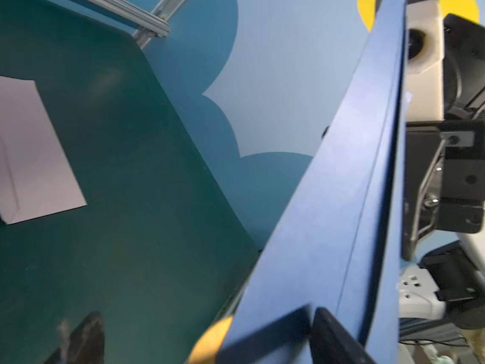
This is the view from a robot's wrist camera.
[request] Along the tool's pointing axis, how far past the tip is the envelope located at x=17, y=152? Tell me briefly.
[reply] 27.7 centimeters.
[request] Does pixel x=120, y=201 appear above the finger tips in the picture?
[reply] Yes.
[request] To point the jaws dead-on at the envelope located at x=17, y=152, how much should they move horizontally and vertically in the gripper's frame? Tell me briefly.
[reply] Move the gripper 25.4 centimeters left and 8.3 centimeters down.
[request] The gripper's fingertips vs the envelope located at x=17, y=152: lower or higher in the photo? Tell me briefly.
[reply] In the photo, the gripper's fingertips appear lower than the envelope located at x=17, y=152.
